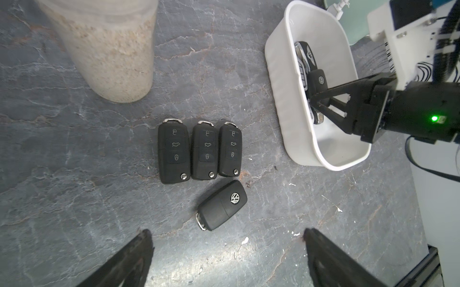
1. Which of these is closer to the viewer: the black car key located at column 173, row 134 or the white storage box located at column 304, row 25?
The black car key.
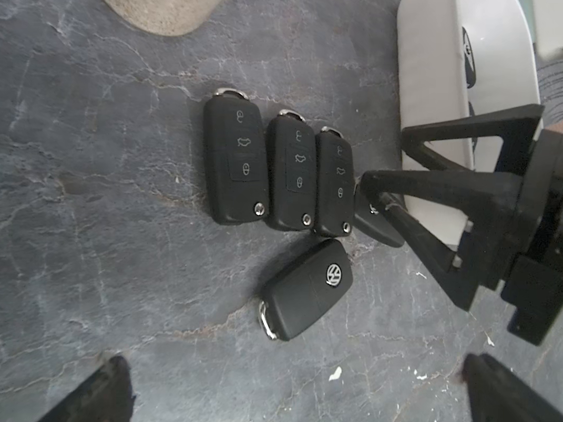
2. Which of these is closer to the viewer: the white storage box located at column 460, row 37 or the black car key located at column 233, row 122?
The black car key.
